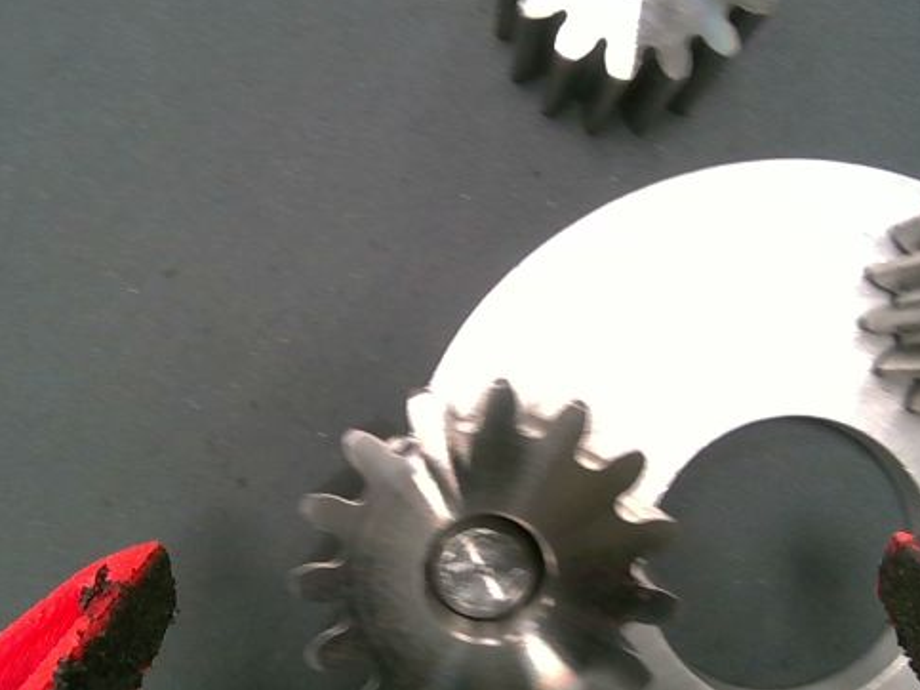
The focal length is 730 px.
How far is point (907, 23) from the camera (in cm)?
13.4
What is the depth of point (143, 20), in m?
0.131
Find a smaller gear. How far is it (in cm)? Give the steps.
Location: (486, 580)
Opposite edges: (320, 668), (641, 472)
Apparent size = sqrt((641 - 320)^2 + (668 - 472)^2) = 376 px
True size ≈ 4.9 cm
Depth = focal length * true size / apparent size = 730 * 4.9 / 376 = 9.5 cm
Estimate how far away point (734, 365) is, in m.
0.127
